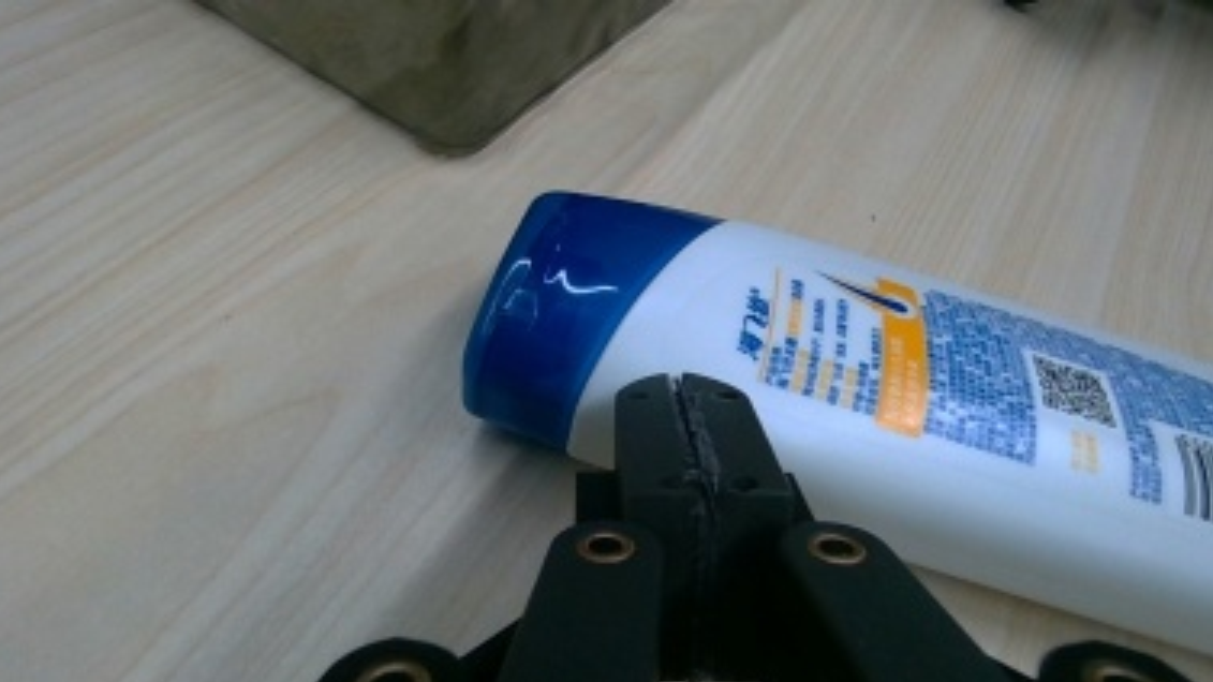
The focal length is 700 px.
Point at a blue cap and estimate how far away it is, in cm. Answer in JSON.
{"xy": [593, 246], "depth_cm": 10.4}
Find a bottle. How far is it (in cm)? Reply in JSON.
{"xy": [1063, 461], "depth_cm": 11.7}
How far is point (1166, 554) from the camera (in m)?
0.117
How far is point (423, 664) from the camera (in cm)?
5.8
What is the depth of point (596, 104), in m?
0.188
